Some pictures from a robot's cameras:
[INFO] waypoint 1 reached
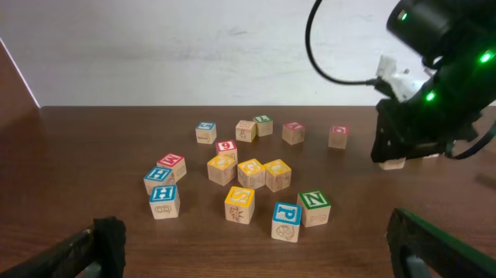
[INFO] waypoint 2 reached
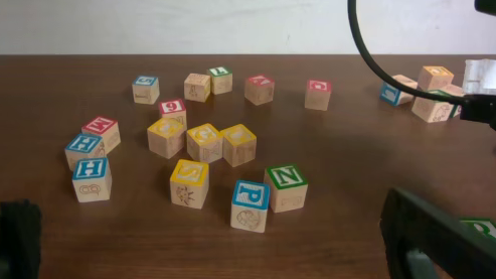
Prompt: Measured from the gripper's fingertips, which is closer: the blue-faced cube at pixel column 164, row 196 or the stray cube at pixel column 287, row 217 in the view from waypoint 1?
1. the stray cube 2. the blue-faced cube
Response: 1

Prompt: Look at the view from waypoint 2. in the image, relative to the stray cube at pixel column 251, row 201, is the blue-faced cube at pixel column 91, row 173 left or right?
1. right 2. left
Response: 2

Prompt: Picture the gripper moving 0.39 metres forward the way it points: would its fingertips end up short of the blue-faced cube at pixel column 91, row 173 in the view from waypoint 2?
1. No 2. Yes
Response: 1

